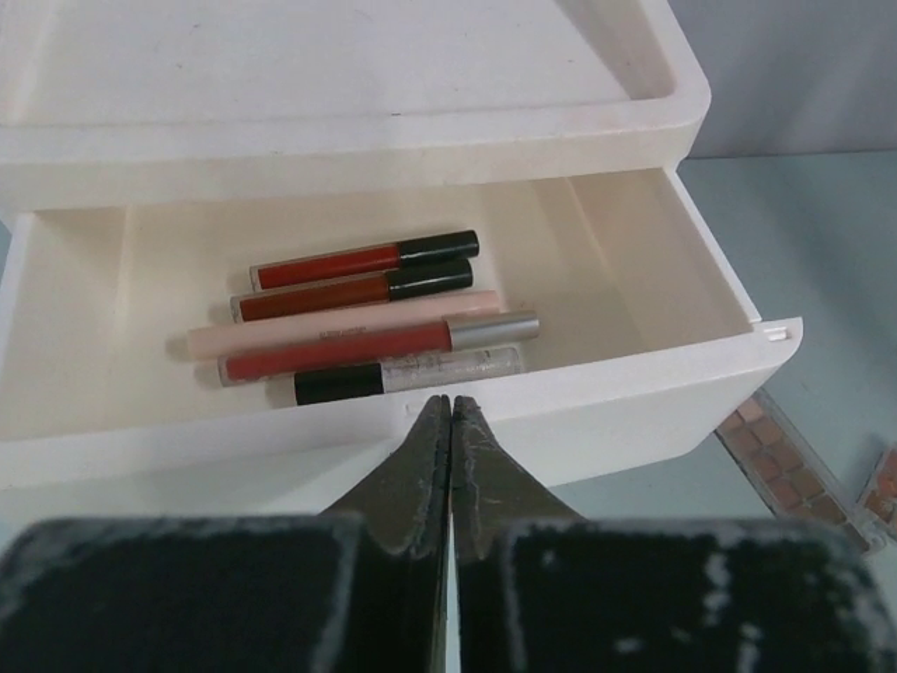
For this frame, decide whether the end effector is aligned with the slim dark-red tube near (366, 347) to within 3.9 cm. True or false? False
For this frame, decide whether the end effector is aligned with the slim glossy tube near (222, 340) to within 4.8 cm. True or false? False
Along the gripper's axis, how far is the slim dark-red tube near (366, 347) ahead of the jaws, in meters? Roughly 0.078 m ahead of the tips.
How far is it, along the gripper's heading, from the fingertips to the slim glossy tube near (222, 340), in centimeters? 7.7 cm ahead.
